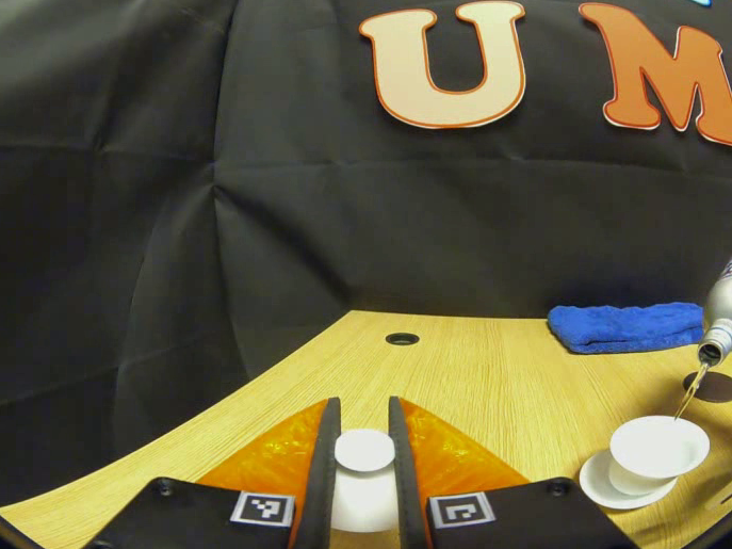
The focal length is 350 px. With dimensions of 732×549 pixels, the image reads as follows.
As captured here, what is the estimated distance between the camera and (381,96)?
58.1 cm

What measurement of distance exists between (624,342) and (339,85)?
2.419 feet

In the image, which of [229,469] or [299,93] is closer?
[229,469]

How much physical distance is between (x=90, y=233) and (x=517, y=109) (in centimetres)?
72.5

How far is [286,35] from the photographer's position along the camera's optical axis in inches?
21.99

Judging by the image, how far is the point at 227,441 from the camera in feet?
0.835

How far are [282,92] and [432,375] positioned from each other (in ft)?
2.176

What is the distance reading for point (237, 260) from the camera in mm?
678

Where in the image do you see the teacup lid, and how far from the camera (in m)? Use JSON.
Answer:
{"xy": [364, 452], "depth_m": 0.101}

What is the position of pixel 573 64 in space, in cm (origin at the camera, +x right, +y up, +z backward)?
(38.0, 42.1, -41.6)

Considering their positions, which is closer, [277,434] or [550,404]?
[277,434]

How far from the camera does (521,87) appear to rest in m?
0.478

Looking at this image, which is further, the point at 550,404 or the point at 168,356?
the point at 168,356

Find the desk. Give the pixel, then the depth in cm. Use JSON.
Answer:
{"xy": [507, 375], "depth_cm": 41.1}

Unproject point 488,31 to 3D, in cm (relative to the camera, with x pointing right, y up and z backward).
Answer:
(23.6, 51.3, -45.4)

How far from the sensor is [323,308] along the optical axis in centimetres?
74.6

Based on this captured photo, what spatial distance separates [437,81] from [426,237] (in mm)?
347

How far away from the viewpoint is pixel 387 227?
66.6 centimetres

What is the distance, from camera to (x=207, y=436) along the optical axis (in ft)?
0.843
